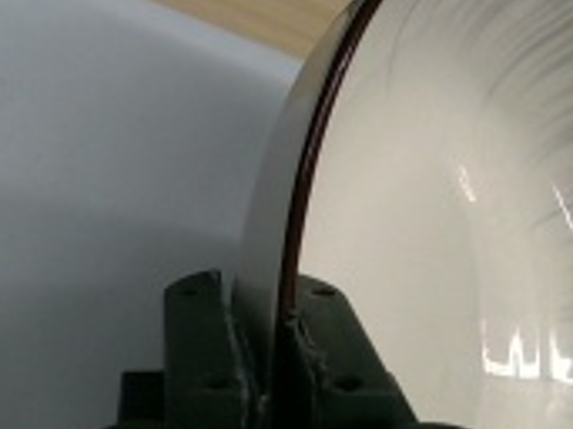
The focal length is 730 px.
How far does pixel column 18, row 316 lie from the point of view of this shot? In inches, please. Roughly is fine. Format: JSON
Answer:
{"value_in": 6}
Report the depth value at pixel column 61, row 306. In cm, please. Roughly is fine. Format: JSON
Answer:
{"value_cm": 16}
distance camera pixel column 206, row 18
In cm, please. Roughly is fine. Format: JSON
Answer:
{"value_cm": 29}
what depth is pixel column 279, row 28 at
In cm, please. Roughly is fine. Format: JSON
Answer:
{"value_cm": 32}
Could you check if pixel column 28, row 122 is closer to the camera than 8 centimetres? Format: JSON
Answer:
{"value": false}
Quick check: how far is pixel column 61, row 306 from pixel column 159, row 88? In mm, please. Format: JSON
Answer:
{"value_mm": 85}
